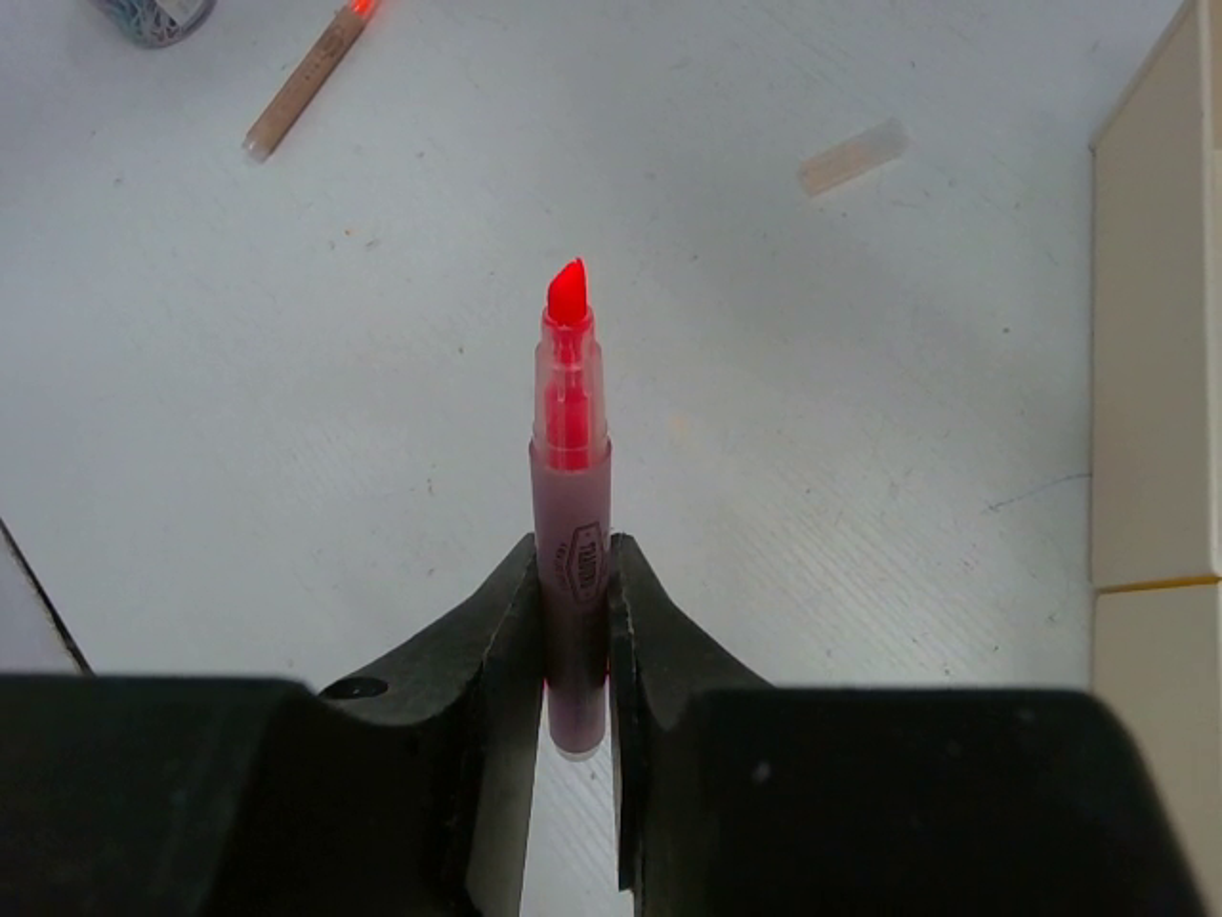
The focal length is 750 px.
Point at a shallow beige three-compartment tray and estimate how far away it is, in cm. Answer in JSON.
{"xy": [1156, 501], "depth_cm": 20.4}
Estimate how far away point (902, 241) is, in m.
0.279
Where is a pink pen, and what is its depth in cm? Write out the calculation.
Pixel: (569, 447)
Edges: (535, 508), (608, 508)
Apparent size = 608 − 535 = 73 px
True size ≈ 1.0 cm
Distance from the camera = focal length × true size / apparent size = 750 × 1.0 / 73 = 10.3 cm
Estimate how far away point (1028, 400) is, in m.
0.259
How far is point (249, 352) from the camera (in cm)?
32.1
